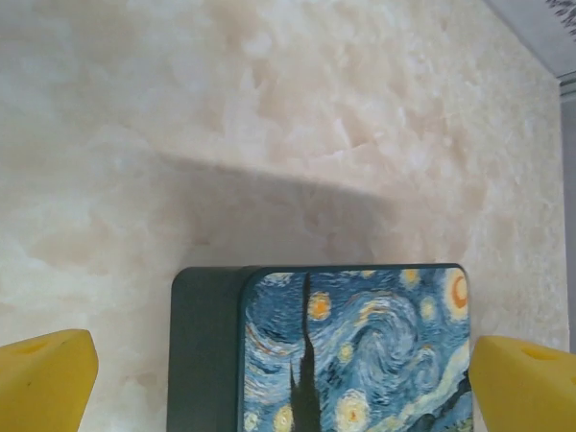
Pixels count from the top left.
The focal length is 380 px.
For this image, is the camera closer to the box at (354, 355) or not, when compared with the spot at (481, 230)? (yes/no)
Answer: Yes.
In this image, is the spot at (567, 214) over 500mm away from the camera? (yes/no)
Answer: Yes.
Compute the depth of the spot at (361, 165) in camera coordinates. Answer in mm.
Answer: 305mm.
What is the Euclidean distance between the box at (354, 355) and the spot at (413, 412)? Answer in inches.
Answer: 2in.
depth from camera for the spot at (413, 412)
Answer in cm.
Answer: 20cm.
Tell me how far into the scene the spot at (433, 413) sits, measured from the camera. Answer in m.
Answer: 0.21m.
